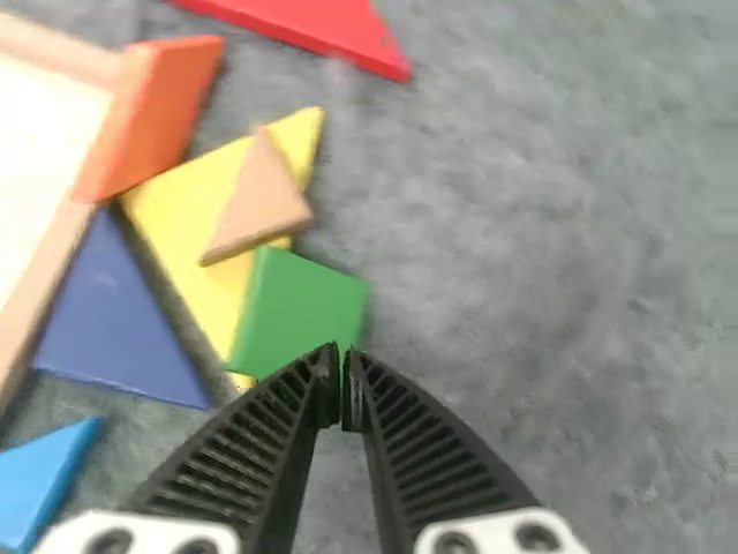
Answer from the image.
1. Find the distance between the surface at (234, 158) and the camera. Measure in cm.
Roughly 15.7 cm from the viewpoint.
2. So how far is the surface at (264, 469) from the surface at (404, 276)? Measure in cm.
Close to 8.7 cm.
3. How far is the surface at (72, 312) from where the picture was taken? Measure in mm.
Roughly 139 mm from the viewpoint.
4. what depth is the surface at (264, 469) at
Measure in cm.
9.0 cm from the camera.
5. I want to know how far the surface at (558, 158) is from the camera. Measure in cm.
Roughly 18.7 cm.
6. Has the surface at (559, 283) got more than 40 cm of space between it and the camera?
no
